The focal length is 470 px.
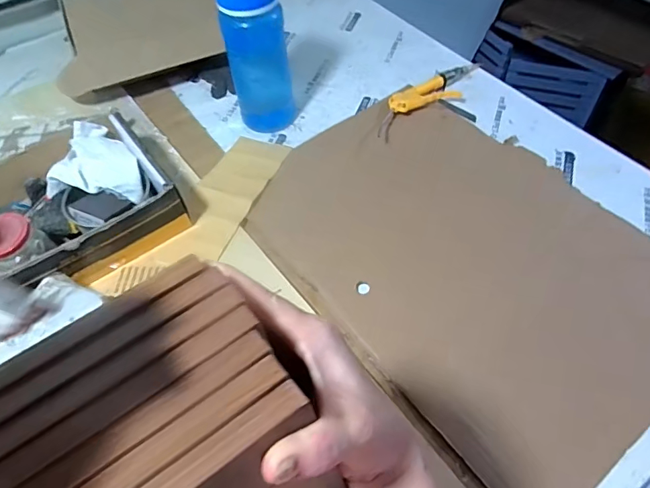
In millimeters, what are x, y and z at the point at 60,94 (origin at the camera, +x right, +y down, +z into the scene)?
(-507, -287, 893)

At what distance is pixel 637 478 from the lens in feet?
1.638

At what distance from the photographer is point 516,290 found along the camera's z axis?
0.641m

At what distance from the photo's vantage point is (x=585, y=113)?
1.479 m

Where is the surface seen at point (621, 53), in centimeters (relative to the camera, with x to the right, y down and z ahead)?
(95.3, -61.2, 149.5)

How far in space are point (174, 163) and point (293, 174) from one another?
8.25 inches

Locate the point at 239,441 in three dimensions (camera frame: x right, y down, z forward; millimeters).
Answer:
(-36, 84, 197)

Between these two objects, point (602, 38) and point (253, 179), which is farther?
point (602, 38)

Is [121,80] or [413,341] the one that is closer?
[413,341]

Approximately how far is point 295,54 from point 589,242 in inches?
27.11

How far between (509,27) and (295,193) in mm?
1231

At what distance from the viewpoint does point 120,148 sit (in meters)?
0.732

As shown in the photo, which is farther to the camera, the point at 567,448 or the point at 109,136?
the point at 109,136

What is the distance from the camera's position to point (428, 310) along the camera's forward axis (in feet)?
2.042

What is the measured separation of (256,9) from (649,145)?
129.2 cm

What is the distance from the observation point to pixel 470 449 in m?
0.533

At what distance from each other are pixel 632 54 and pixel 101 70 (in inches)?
60.72

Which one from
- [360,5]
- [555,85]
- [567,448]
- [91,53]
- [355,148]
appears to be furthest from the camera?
[555,85]

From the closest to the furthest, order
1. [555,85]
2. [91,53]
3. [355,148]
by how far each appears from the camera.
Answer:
[355,148]
[91,53]
[555,85]

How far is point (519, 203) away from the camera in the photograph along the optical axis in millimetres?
718

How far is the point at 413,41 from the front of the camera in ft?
3.434

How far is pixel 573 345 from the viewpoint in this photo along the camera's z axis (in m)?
0.597

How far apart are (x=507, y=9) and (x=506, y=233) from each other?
52.09 inches
